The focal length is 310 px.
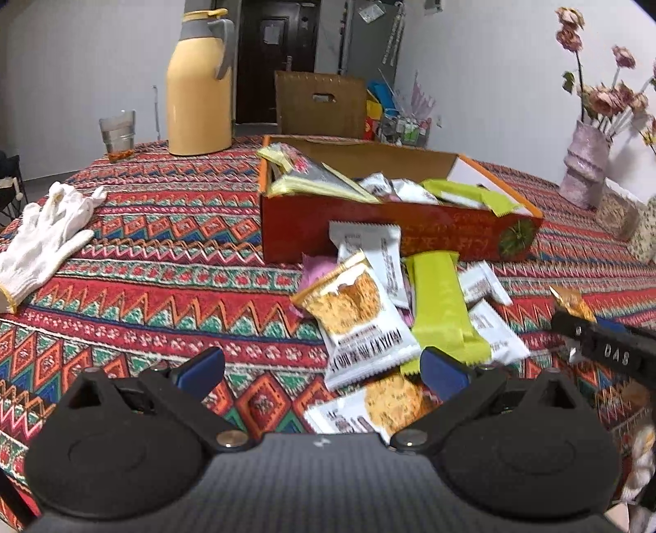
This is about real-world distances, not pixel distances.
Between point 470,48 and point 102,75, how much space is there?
3.02 m

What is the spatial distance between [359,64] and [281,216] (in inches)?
119.27

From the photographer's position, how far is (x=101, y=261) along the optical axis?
0.26 m

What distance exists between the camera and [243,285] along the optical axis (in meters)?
0.26

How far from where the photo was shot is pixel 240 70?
3.82 m

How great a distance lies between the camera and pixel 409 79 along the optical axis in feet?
7.28

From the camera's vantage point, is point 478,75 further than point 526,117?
Yes

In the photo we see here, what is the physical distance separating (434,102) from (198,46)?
6.166 feet

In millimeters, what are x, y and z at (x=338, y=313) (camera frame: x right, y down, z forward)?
(10, 26, 199)

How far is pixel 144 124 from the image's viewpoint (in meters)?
2.24

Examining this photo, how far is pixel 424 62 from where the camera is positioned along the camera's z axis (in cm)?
188.2

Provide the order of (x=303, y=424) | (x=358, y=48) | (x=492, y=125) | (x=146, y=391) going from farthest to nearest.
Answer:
(x=358, y=48), (x=492, y=125), (x=303, y=424), (x=146, y=391)

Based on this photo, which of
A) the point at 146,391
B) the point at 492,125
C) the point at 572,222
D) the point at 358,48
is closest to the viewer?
the point at 146,391

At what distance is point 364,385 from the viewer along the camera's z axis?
0.614 ft

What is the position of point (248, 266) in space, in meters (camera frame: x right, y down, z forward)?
(-0.069, -0.007, 0.278)

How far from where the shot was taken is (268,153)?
1.020 feet

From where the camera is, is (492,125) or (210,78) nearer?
(210,78)

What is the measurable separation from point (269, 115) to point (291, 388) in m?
4.95

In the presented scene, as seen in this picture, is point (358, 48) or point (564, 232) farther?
point (358, 48)

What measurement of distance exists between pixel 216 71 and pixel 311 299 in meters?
0.51

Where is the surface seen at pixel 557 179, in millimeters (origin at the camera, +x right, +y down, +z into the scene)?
(857, -344, 840)

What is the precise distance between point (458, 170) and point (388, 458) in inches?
20.20

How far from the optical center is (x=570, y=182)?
0.63 meters
